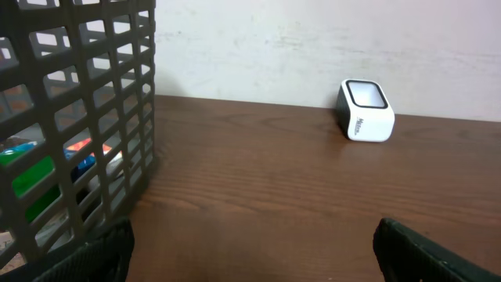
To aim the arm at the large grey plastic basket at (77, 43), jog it 110 millimetres left and 58 millimetres up.
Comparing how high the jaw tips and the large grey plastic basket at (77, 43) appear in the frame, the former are lower.
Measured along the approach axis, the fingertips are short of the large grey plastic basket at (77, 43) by 98 millimetres.
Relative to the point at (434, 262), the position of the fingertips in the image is higher.
